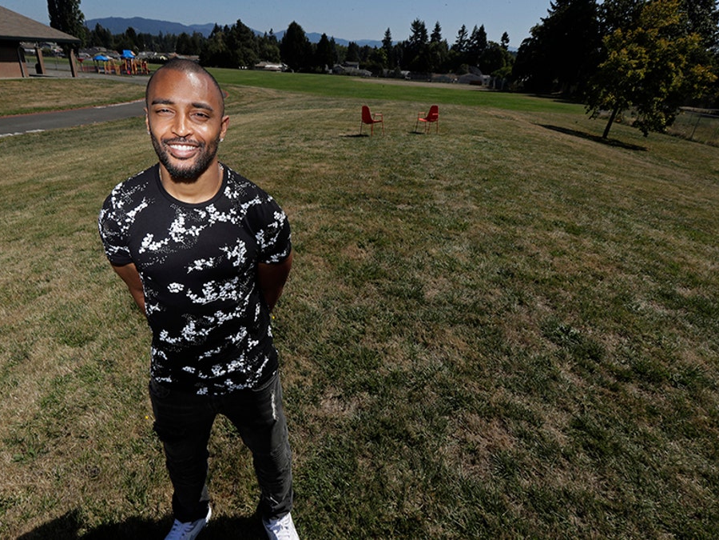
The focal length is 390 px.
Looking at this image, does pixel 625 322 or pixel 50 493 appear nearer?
pixel 50 493

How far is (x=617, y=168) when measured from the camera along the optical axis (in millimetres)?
13445

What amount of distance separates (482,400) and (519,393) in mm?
395

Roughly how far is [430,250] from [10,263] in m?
6.58

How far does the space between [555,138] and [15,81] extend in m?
39.5

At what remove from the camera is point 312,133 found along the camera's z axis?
14751mm

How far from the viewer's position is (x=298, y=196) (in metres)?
8.29

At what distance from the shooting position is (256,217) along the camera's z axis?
183cm

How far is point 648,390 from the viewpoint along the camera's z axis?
3.97 m

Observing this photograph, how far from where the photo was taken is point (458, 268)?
586 cm

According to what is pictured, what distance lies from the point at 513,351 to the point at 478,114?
22083mm

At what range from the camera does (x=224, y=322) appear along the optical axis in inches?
72.4

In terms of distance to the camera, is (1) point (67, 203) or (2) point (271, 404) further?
(1) point (67, 203)

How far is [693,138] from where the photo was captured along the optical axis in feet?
85.1

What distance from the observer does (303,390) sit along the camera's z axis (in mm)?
3709

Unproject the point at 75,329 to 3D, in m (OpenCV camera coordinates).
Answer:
(-3.28, 0.68, 4.32)

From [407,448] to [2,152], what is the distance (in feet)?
60.3

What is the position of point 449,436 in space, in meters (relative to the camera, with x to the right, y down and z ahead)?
(0.73, 1.38, 3.35)

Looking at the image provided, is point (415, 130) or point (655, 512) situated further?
point (415, 130)

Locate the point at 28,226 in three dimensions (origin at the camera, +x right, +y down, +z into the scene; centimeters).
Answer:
(-641, -85, 720)

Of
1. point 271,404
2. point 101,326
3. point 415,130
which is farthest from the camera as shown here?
point 415,130

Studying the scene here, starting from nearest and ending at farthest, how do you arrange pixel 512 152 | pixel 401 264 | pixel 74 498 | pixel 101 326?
pixel 74 498 < pixel 101 326 < pixel 401 264 < pixel 512 152

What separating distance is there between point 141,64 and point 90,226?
206 ft
